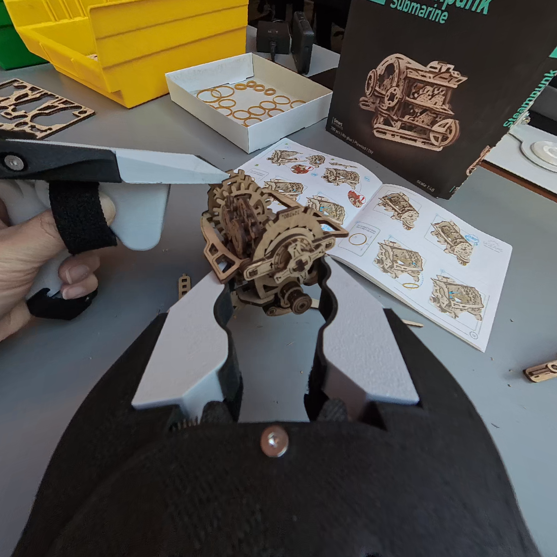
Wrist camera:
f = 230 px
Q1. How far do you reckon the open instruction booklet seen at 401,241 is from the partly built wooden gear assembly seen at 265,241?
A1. 184 millimetres

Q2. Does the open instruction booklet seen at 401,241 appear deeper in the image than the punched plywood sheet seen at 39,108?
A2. No

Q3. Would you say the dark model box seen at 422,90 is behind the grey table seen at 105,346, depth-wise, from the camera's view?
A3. Yes

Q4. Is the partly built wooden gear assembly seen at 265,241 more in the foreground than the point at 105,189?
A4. Yes

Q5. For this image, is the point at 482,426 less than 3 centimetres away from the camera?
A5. No

